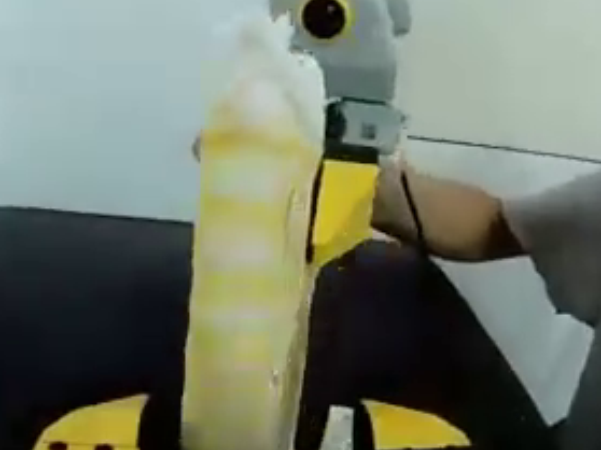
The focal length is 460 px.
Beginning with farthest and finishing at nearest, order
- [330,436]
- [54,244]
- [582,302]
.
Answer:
[54,244] → [582,302] → [330,436]

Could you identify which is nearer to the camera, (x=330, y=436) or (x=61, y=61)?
(x=330, y=436)

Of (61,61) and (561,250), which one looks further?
(61,61)

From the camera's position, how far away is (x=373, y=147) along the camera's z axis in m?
0.183

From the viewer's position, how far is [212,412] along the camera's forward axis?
0.084 meters

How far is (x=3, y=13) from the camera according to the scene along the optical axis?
21.43 inches

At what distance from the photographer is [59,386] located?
25.1cm

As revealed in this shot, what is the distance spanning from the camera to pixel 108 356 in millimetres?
296

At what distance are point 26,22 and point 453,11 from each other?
0.626 metres

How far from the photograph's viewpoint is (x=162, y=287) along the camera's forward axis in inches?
16.60

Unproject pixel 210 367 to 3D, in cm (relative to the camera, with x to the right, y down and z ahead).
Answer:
(-1.7, 2.7, 8.3)

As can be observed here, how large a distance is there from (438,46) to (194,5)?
33.7 cm

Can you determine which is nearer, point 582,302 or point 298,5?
point 298,5

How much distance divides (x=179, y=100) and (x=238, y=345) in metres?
0.576

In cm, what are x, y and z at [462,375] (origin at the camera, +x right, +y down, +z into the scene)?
(12.2, 11.2, 31.4)

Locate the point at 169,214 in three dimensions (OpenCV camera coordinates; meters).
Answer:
(-0.191, -0.015, 0.647)

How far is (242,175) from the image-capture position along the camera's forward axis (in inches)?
3.26

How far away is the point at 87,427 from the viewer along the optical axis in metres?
0.086

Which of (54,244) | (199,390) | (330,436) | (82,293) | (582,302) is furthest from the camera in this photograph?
(54,244)

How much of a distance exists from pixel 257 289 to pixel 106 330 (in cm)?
29.4

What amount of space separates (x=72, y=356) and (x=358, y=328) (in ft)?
0.755

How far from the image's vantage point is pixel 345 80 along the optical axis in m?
0.218

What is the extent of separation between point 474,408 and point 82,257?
0.418 metres
